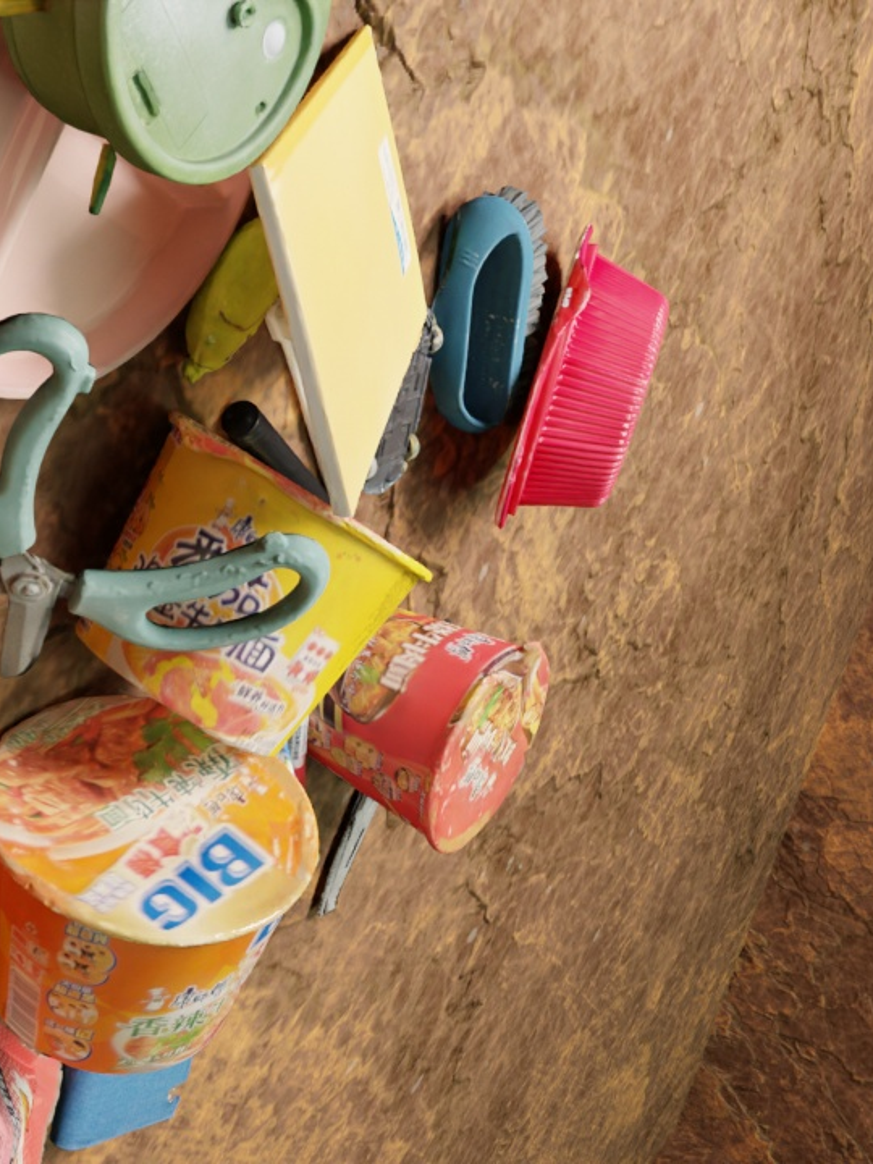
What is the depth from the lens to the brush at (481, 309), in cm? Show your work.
Opposite edges: (507, 187), (465, 432)
Physical size across the line of sight ≈ 14.0 cm
Apparent size = sqrt((507 - 465)^2 + (432 - 187)^2) = 249 px
Focal length ≈ 1480 px
Distance from the camera = focal length * physical size / apparent size = 1480 * 14.0 / 249 = 83.2 cm
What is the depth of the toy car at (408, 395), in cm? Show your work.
Opposite edges: (436, 317), (370, 495)
Physical size across the line of sight ≈ 10.1 cm
Apparent size = sqrt((436 - 370)^2 + (495 - 317)^2) = 190 px
Distance from the camera = focal length * physical size / apparent size = 1480 * 10.1 / 190 = 78.7 cm
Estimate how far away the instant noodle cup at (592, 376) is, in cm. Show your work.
Opposite edges: (593, 241), (499, 526)
Physical size across the line of sight ≈ 18.5 cm
Apparent size = sqrt((593 - 499)^2 + (526 - 241)^2) = 300 px
Distance from the camera = focal length * physical size / apparent size = 1480 * 18.5 / 300 = 91.3 cm
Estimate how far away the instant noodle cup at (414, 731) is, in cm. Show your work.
Opposite edges: (536, 643), (404, 820)
Physical size across the line of sight ≈ 13.6 cm
Apparent size = sqrt((536 - 404)^2 + (820 - 643)^2) = 221 px
Distance from the camera = focal length * physical size / apparent size = 1480 * 13.6 / 221 = 91.1 cm
